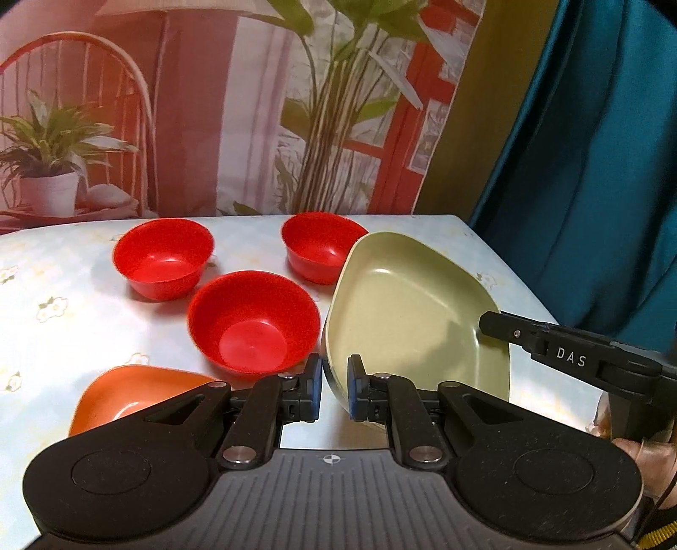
### Tell which is farther away: the spot at (102, 200) or the spot at (252, 317).
a. the spot at (252, 317)
b. the spot at (102, 200)
b. the spot at (102, 200)

### Tell which is farther away: the spot at (297, 325) or the spot at (569, 136).
a. the spot at (569, 136)
b. the spot at (297, 325)
a. the spot at (569, 136)

### Tell which is farther away: the spot at (412, 288) or the spot at (375, 333).
a. the spot at (375, 333)
b. the spot at (412, 288)
b. the spot at (412, 288)

### what depth is the spot at (181, 50) at
a. 6.3 in
b. 12.9 in
b. 12.9 in

